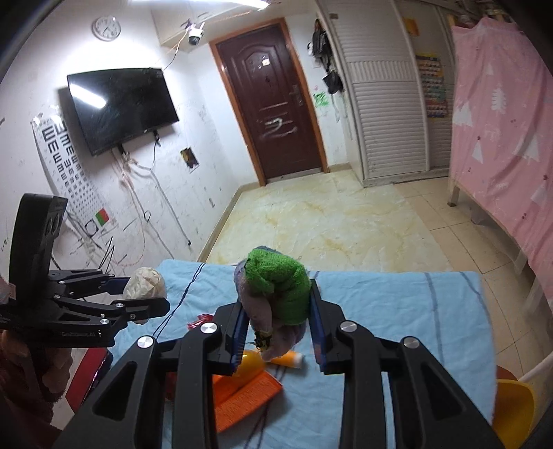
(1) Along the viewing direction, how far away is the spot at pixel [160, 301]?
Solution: The z-distance from the camera to the spot at pixel [160, 301] is 0.161 m.
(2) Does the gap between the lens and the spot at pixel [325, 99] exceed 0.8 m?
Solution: Yes
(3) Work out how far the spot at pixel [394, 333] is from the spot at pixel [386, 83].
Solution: Taking depth into account, the spot at pixel [394, 333] and the spot at pixel [386, 83] are 2.019 m apart.
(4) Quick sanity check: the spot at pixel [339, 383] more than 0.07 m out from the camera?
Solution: Yes
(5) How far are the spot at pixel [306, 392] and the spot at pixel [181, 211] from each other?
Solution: Between the spot at pixel [306, 392] and the spot at pixel [181, 211], the distance is 1.603 m.
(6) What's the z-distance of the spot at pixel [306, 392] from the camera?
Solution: The estimated depth of the spot at pixel [306, 392] from the camera is 0.166 m.
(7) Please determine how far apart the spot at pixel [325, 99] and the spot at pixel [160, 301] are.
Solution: In the real scene, the spot at pixel [325, 99] and the spot at pixel [160, 301] are separated by 2.500 m, point to point.
